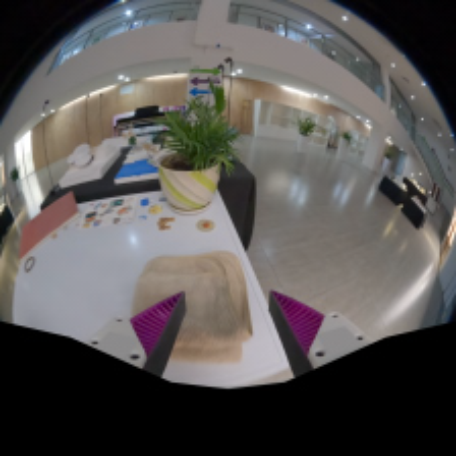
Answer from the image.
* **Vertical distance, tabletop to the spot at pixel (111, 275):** 0.0 cm
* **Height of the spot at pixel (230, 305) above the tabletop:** 2.1 cm
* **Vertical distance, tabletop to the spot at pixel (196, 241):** 0.0 cm
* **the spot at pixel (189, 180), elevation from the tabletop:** 12.4 cm
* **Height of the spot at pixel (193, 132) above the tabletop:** 23.5 cm
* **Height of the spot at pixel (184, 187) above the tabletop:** 10.3 cm
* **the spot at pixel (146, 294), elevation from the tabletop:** 2.0 cm
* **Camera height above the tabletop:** 31.7 cm
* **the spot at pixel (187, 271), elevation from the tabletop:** 1.9 cm
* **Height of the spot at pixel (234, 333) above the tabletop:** 2.2 cm
